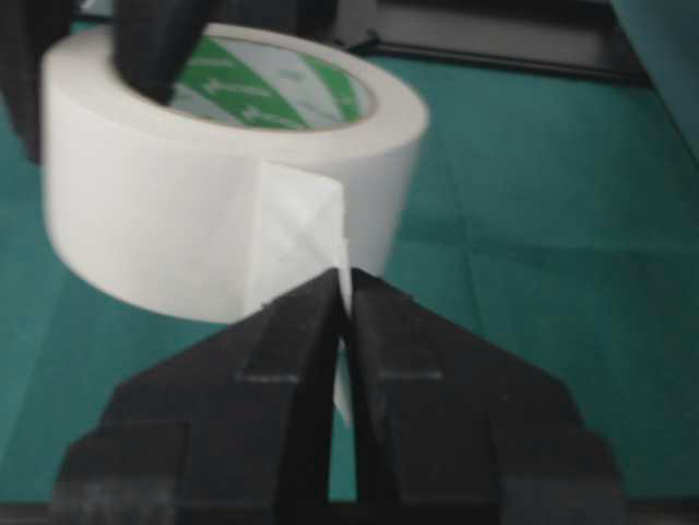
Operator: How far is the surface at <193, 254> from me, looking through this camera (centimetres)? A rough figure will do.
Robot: approx. 14 cm
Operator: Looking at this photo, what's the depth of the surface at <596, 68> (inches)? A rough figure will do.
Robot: approx. 28 in
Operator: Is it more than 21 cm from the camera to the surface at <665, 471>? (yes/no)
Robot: yes
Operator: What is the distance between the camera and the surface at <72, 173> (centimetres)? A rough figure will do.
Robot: approx. 14 cm
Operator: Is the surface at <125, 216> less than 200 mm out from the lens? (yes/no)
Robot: yes
